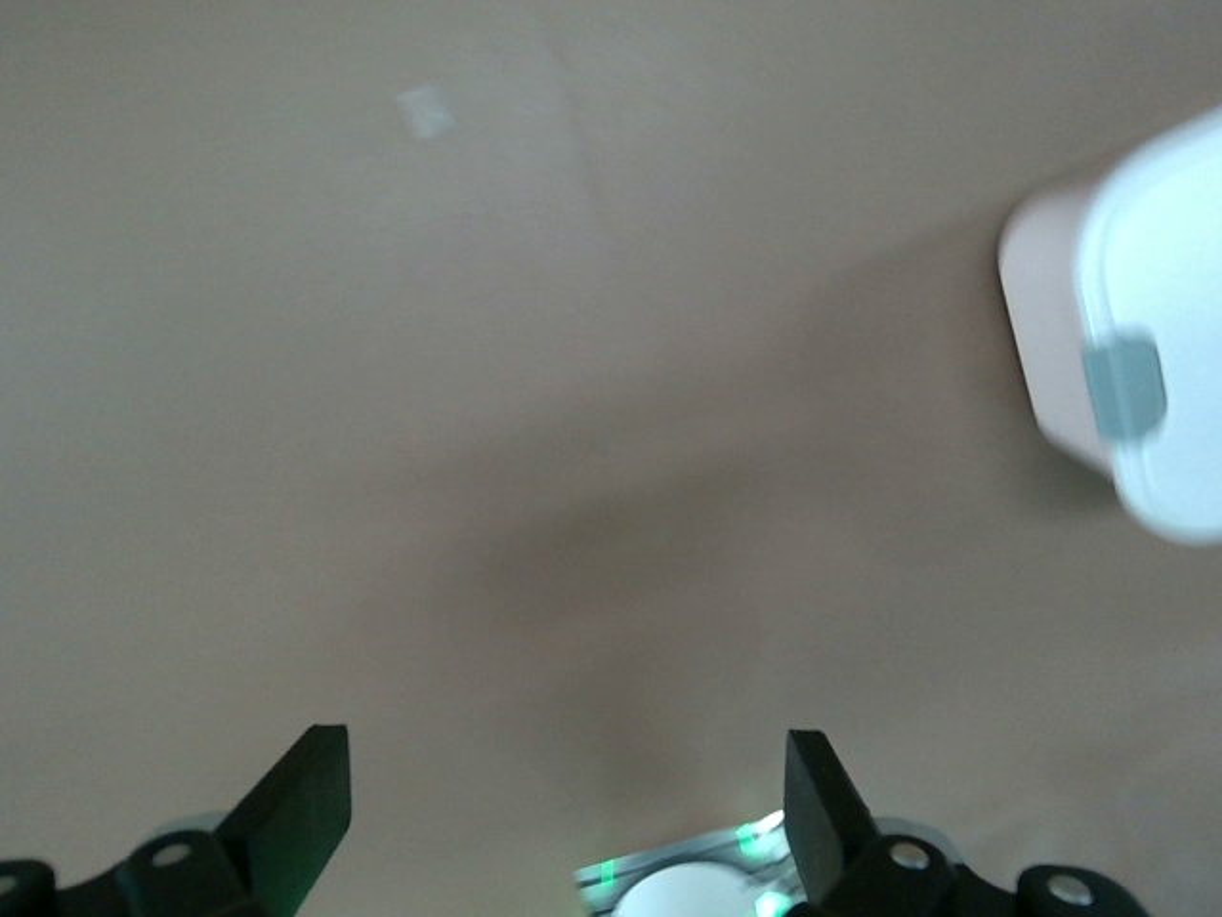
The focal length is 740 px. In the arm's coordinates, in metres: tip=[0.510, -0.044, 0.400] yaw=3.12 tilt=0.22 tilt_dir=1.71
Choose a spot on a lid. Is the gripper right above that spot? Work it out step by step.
Lid: at (1152, 230)
Spot straight below the gripper: (581, 386)
Gap right in the image ~ 0.309 m
Gap up in the image ~ 0.105 m
Image right, in the arm's axes = (cos(yaw), sin(yaw)) = (cos(3.12), sin(3.12)) = (-1.000, 0.022)
Image up, in the arm's axes = (-sin(yaw), cos(yaw)) = (-0.022, -1.000)
Move = gap right * image right + gap up * image up = 0.309 * (-1.000, 0.022) + 0.105 * (-0.022, -1.000) = (-0.311, -0.098) m
Goal = tip + move = (0.510, -0.044) + (-0.311, -0.098) = (0.199, -0.142) m
Distance to move = sqrt((-0.311)**2 + (-0.098)**2) = 0.326 m
Lined up (within 0.02 m)? 0.326 >= 0.02, so no
